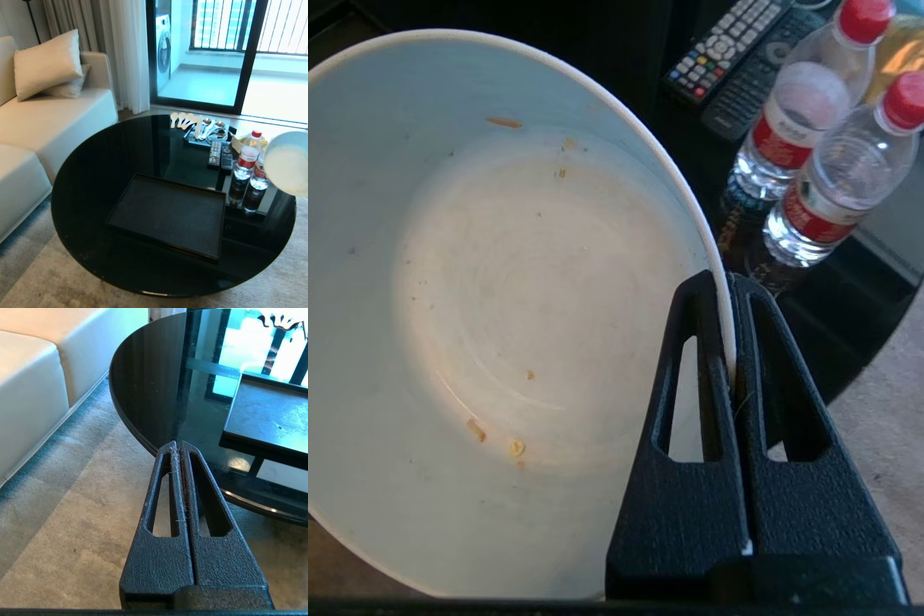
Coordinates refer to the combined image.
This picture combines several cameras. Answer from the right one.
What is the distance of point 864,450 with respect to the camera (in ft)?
2.85

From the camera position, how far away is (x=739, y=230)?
1.687 ft

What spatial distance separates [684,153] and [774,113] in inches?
4.74

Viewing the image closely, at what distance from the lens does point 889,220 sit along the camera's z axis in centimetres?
52.4

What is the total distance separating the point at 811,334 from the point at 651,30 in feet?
1.17

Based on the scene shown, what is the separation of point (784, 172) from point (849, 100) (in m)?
0.09

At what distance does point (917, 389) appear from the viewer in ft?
2.96

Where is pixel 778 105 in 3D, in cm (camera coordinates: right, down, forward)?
(12.8, -15.9, 42.2)

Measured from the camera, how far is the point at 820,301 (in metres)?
0.50

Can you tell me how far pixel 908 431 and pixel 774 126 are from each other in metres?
0.68

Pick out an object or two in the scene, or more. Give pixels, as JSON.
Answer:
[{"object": "dish", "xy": [472, 308]}]

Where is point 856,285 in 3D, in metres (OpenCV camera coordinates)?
(0.228, -0.021, 0.501)

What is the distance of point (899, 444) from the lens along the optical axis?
0.87m

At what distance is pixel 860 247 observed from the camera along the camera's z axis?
0.51 metres

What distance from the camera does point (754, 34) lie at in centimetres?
56.1

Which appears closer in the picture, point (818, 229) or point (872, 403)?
point (818, 229)
